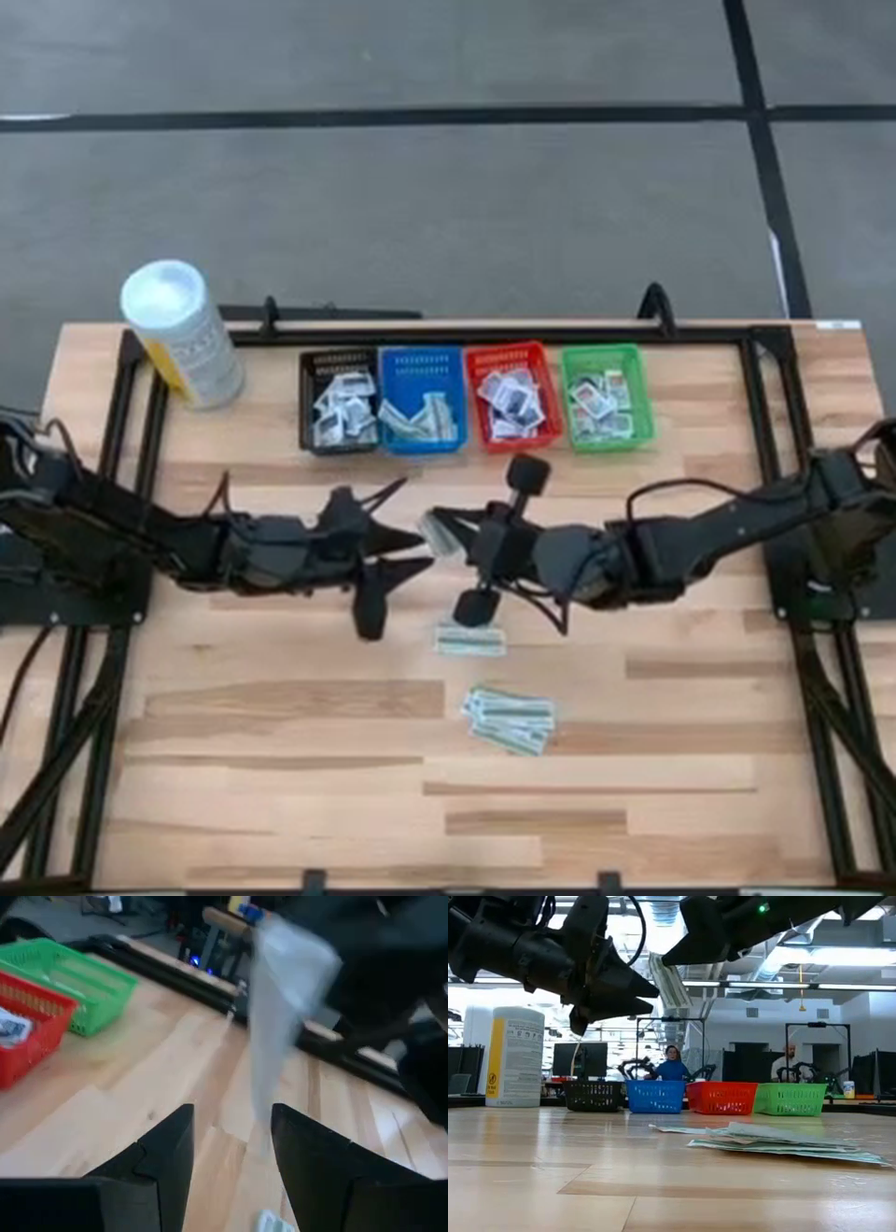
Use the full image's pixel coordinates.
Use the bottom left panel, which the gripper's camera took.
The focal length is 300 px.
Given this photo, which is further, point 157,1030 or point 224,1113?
point 157,1030

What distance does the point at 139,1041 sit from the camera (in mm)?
403

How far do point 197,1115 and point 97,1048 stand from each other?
0.482ft

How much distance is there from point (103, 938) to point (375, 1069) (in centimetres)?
60.7

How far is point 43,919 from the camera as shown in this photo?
2939mm

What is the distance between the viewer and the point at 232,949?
265.9 centimetres

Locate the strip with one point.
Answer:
(280, 999)

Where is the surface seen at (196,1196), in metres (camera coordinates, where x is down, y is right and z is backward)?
(0.110, -0.023, -0.249)

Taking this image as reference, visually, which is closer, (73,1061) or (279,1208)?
(279,1208)

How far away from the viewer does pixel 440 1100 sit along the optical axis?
0.143 m

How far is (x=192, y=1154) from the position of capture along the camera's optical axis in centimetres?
9.4

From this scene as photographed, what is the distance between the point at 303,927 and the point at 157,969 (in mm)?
563

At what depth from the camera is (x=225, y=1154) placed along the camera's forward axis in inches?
11.73

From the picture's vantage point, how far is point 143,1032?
1.391ft

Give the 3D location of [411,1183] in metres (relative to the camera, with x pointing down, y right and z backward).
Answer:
(0.018, 0.028, -0.046)

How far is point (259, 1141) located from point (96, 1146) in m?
0.168

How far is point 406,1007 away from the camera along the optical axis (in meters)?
0.125

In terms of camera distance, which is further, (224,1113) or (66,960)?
(66,960)
